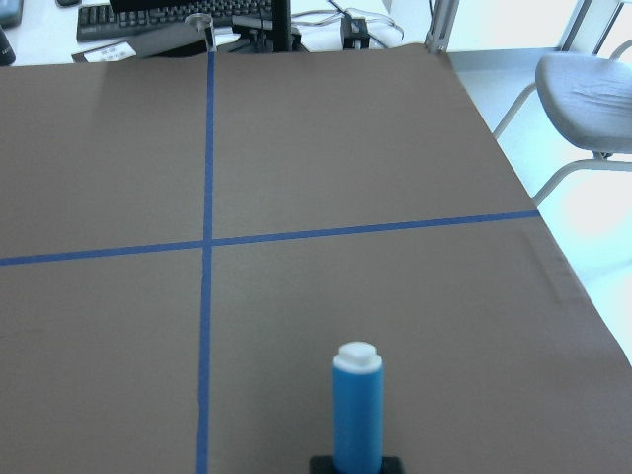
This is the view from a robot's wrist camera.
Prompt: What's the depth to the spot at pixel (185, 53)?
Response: around 88 cm

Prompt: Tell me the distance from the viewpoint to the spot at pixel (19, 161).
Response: around 65 cm

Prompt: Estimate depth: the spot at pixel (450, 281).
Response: around 52 cm

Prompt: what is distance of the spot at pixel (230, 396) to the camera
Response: around 42 cm

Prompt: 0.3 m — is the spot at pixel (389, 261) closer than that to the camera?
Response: no

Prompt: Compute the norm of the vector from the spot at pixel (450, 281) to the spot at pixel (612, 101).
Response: around 113 cm

